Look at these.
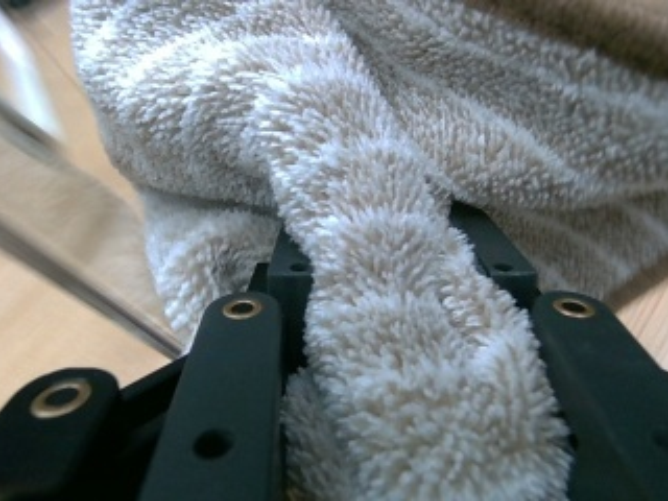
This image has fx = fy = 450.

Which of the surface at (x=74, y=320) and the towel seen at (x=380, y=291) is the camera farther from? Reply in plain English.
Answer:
I'd go with the surface at (x=74, y=320).
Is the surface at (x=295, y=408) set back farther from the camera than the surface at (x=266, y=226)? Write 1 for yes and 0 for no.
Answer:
0
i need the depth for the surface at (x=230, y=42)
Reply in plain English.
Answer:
It's roughly 93 millimetres from the lens.
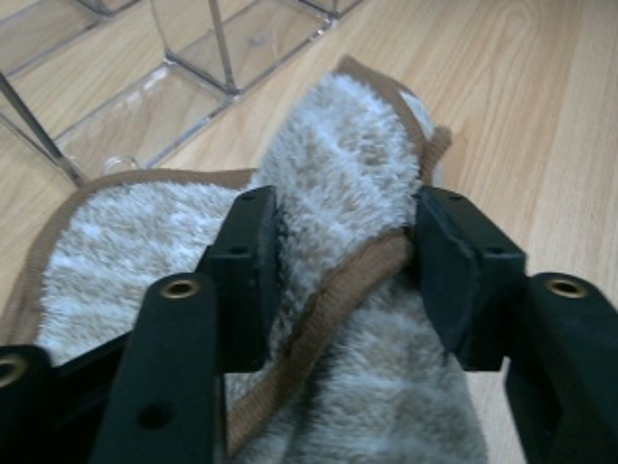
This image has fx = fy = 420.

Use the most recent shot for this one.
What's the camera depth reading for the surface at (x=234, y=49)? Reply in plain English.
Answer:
That's 226 millimetres.
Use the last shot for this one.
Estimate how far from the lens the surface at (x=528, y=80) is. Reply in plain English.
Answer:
Roughly 211 millimetres from the viewpoint.
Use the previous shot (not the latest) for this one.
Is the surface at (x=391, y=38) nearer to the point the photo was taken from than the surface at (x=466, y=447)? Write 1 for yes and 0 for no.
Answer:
0
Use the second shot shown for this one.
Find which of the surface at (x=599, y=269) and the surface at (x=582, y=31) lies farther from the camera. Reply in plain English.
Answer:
My answer is the surface at (x=582, y=31).
